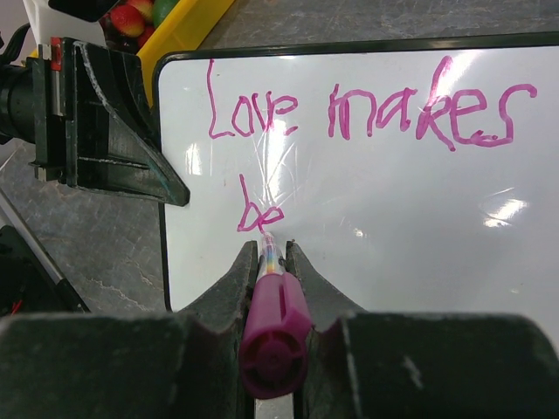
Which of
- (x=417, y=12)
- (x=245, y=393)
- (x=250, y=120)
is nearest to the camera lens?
(x=245, y=393)

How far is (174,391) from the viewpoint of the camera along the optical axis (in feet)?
0.11

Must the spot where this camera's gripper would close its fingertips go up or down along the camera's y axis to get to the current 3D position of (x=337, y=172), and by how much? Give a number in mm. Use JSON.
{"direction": "up", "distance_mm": 39}

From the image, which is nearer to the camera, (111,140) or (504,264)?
(504,264)

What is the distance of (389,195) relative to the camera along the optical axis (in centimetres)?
18.2

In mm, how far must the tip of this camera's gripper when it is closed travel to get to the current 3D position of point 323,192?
64

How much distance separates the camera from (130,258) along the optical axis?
1.202 feet

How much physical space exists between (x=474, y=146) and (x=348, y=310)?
0.12 meters

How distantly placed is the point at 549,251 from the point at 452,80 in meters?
0.09

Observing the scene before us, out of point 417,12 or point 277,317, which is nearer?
point 277,317

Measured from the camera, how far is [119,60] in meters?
0.25

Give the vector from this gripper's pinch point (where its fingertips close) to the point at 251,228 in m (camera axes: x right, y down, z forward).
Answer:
(-0.015, -0.006, 0.078)

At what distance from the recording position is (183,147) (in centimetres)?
23.7

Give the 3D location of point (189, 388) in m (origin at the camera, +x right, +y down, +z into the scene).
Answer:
(-0.011, 0.022, 0.041)

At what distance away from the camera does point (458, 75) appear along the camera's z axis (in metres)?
0.16

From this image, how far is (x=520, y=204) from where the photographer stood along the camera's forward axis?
0.16 m

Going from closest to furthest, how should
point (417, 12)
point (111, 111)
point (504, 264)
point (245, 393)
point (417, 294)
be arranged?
point (245, 393) < point (504, 264) < point (417, 294) < point (111, 111) < point (417, 12)

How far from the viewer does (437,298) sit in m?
0.18

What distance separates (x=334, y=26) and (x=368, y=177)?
11.37 inches

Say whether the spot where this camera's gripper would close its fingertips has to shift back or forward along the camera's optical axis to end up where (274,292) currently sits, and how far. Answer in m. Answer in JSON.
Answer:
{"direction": "back", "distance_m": 0.061}

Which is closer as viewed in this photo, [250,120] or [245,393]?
[245,393]

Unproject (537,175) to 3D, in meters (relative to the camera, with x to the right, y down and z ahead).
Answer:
(0.117, -0.016, 0.152)

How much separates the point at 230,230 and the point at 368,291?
99 mm

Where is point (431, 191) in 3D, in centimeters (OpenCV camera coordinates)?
(7.8, -0.9, 17.3)

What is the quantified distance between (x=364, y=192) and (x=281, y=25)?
1.094 feet

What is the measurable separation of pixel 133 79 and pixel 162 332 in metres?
0.27

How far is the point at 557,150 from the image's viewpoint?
0.482 ft
